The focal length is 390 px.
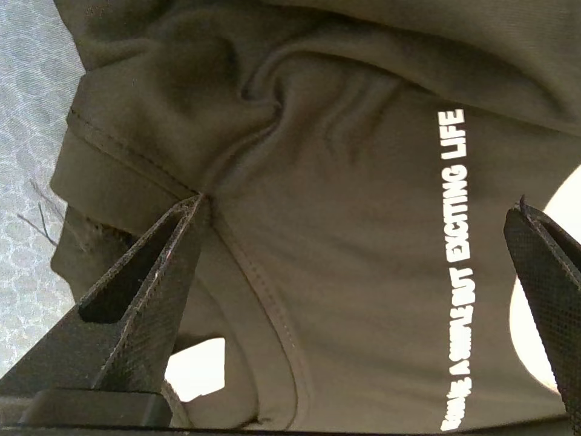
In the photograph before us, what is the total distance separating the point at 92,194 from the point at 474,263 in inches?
5.14

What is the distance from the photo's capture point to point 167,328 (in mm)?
100

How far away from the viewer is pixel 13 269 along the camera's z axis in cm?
13.9

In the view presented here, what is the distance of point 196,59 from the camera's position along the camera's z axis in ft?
0.383

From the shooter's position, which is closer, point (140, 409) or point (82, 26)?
point (140, 409)

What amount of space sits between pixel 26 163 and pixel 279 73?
0.084m

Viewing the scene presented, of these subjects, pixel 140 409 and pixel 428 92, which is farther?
pixel 428 92

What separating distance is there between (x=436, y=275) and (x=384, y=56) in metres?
0.080

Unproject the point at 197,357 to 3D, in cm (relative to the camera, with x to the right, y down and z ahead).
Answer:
(-3.5, 5.3, 15.1)

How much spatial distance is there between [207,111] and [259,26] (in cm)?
2.9

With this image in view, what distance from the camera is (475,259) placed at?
14.4cm

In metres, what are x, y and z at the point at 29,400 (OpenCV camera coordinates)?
(-0.042, 0.029, 0.067)

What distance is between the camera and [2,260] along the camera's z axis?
138 millimetres

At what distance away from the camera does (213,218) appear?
0.427 feet

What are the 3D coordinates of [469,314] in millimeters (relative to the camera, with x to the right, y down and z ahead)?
(72, 39, 152)

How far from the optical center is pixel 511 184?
13.6cm

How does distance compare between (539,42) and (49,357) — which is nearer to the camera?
(49,357)

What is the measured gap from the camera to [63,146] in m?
0.115

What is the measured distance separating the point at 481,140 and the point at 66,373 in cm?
13.2

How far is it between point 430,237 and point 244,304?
0.072m

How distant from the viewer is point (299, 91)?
122 mm
